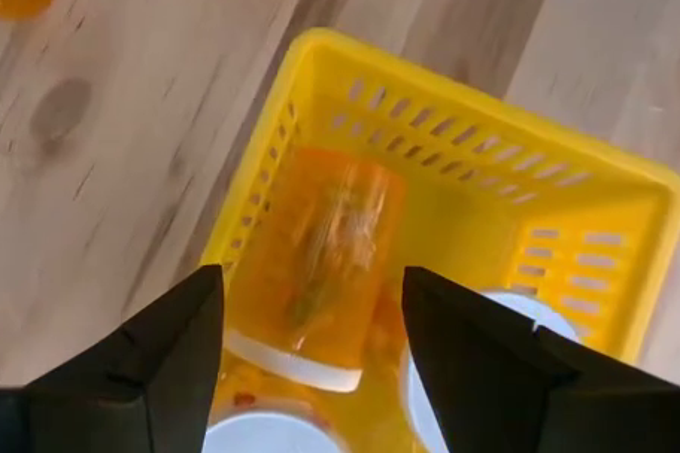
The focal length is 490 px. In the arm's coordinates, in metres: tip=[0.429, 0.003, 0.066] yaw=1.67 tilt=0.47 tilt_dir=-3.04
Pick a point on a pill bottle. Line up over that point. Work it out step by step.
Pill bottle: pixel (313, 251)
Going straight down, the gripper lands at: (309, 275)
Error right in the image ≈ 0.002 m
Error up in the image ≈ 0.007 m
Image right, in the arm's axes = (cos(yaw), sin(yaw)) = (cos(1.67), sin(1.67)) = (-0.099, 0.995)
Image up, in the arm's axes = (-sin(yaw), cos(yaw)) = (-0.995, -0.099)
Move = error right · image right + error up · image up = 0.002 · (-0.099, 0.995) + 0.007 · (-0.995, -0.099) = (-0.007, 0.001) m
New position = tip + move = (0.429, 0.003) + (-0.007, 0.001) = (0.422, 0.004) m
Length of the move = √((-0.007)² + 0.001²) = 0.007 m
Lined up to begin with (within 0.02 m)? 0.007 < 0.02, so yes
